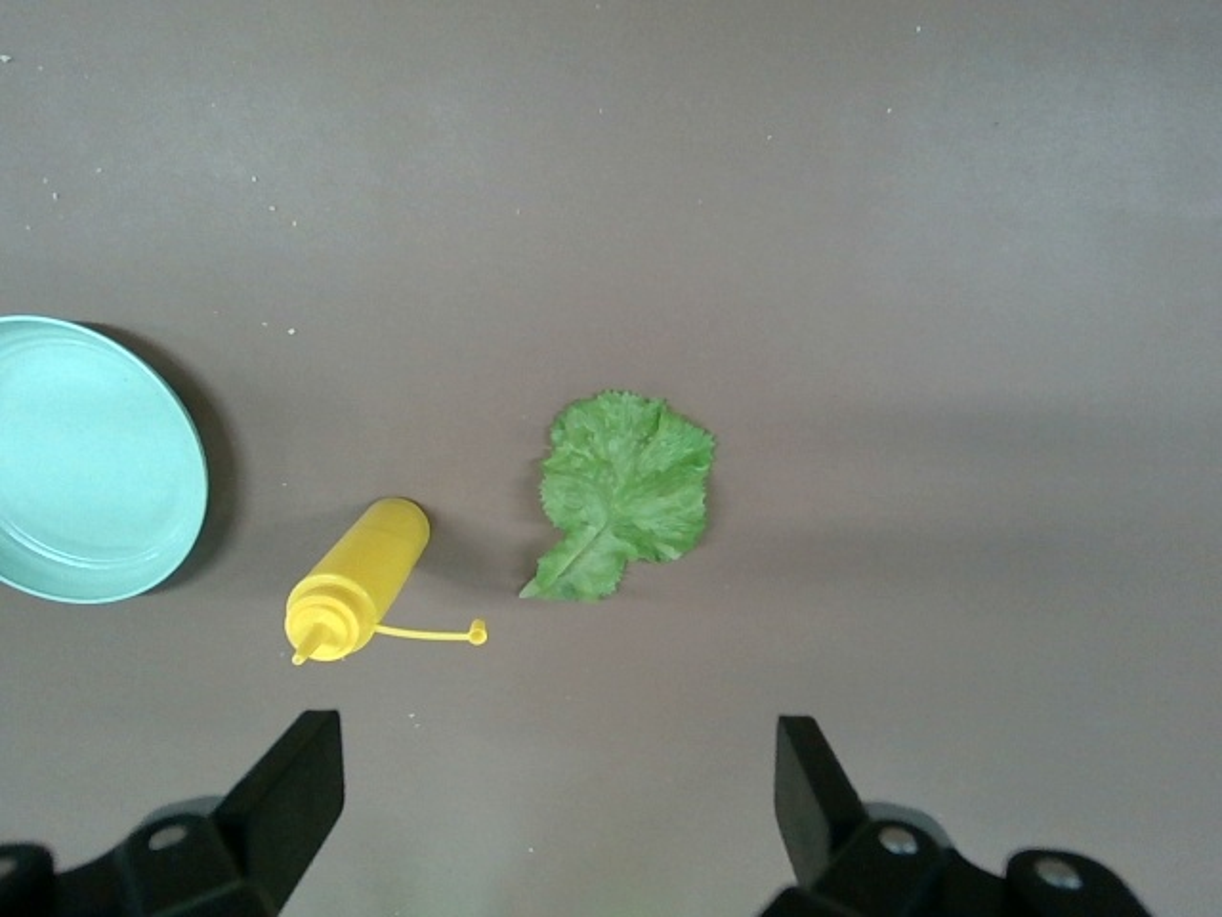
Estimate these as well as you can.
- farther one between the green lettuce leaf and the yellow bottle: the green lettuce leaf
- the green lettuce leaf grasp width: 111 mm
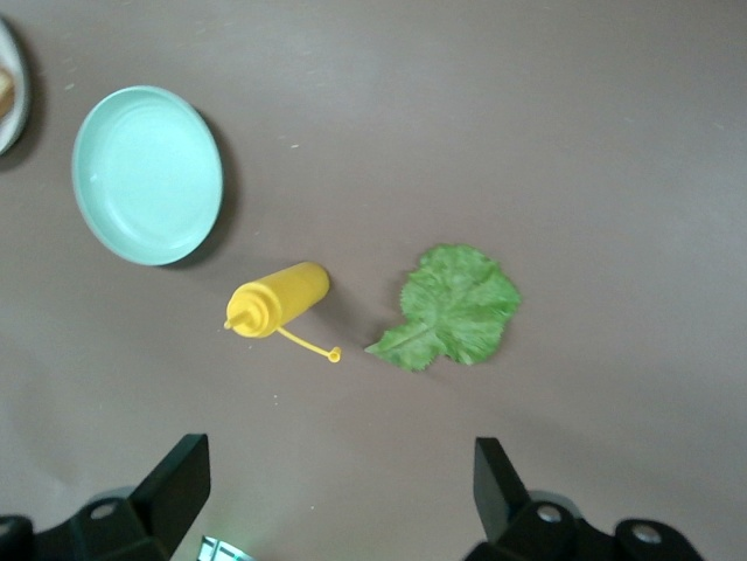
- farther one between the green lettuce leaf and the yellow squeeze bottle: the green lettuce leaf
